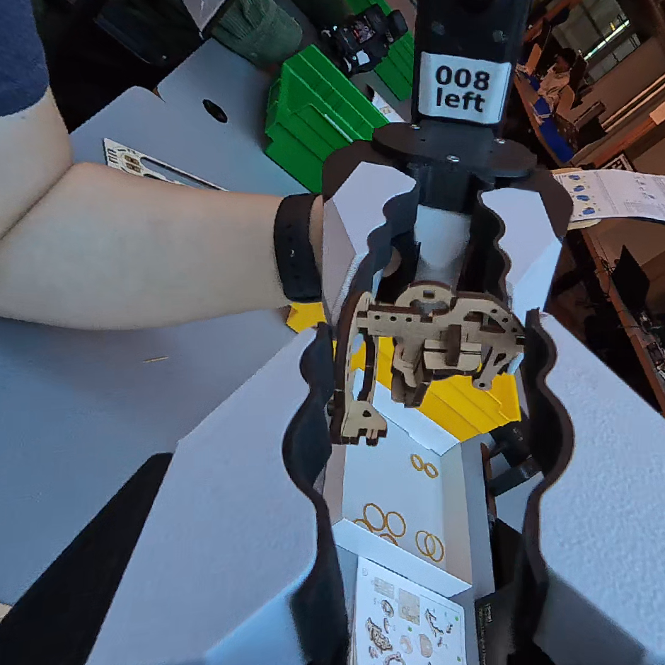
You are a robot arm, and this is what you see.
**Question:** I need to know which is nearer the camera, point column 470, row 478 or the white box at column 402, row 501.
(A) the white box at column 402, row 501
(B) point column 470, row 478
**Answer:** A

**Question:** I need to know which is nearer the camera, point column 255, row 494 or point column 487, row 122.
(A) point column 487, row 122
(B) point column 255, row 494
**Answer:** B

**Question:** I need to know which is nearer the camera, point column 545, row 567 or point column 35, row 412.
(A) point column 35, row 412
(B) point column 545, row 567
**Answer:** B

**Question:** I need to know which is nearer the camera, point column 420, row 229 or point column 632, row 582.
(A) point column 420, row 229
(B) point column 632, row 582
**Answer:** B

**Question:** Could you tell me how far apart point column 255, row 494 and the white box at column 402, row 501 really are?
(A) 17.6 cm
(B) 52.1 cm
(C) 30.3 cm
**Answer:** B

